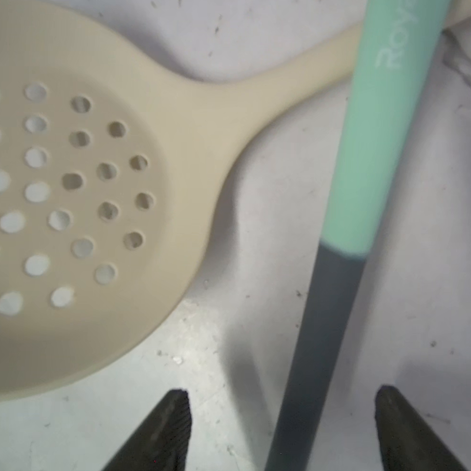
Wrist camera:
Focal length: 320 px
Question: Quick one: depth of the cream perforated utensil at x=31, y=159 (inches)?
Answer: 3.9

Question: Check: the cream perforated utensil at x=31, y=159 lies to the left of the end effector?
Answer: yes

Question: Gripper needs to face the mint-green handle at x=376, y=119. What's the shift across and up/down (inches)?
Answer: 0.9 right / 2.9 up

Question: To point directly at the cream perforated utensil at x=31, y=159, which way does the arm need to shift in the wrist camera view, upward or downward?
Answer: up

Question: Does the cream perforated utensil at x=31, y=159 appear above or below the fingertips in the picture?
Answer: above

